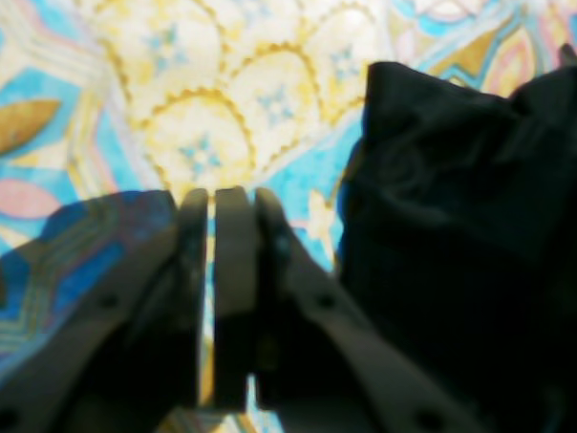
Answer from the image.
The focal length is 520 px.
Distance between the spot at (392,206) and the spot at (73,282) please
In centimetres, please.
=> They're about 9.6 centimetres apart.
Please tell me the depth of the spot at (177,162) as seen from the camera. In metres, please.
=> Roughly 0.132 metres.
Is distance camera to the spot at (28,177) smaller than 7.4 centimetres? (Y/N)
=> N.
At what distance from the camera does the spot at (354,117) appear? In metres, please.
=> Maybe 0.165 metres.
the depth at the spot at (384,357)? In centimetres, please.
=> I'd say 7.3 centimetres.
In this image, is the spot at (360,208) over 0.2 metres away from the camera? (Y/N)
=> N.
